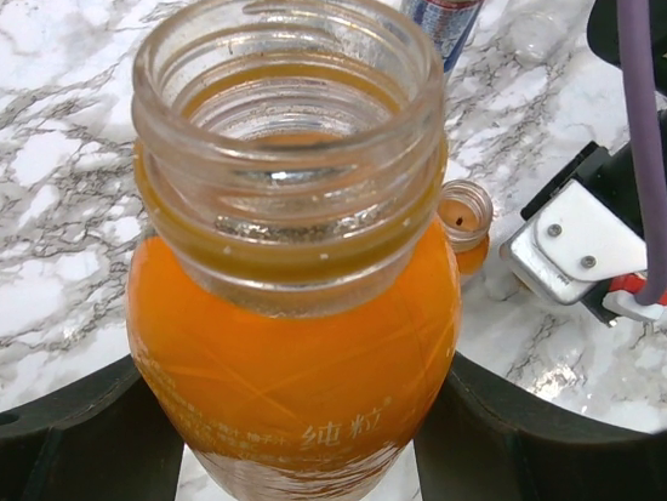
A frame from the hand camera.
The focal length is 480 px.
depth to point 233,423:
7.1 cm
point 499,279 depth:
38.2 cm
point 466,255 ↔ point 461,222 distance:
2.1 cm
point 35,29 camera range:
42.9 cm
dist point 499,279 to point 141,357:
34.6 cm
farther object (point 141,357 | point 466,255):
Point 466,255
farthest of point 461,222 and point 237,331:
Point 461,222
